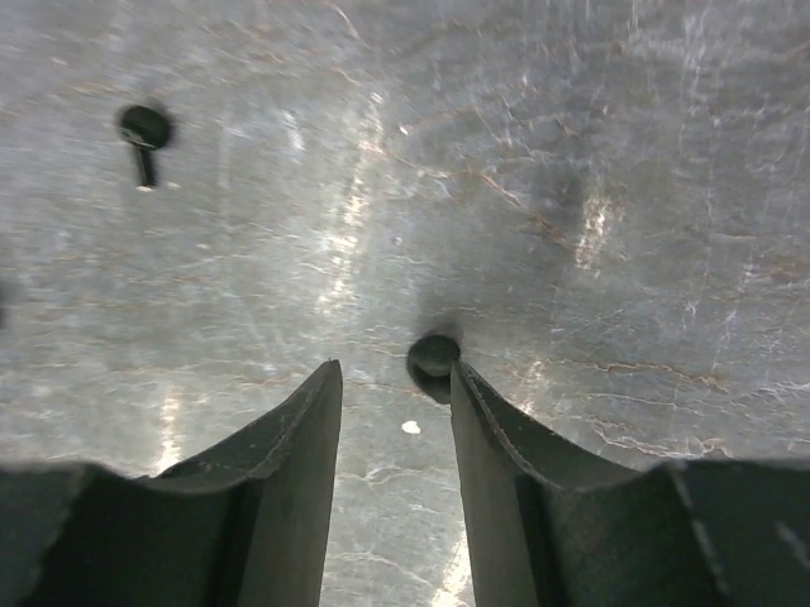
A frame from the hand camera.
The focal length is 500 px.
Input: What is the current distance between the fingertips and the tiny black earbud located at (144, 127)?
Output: 13 centimetres
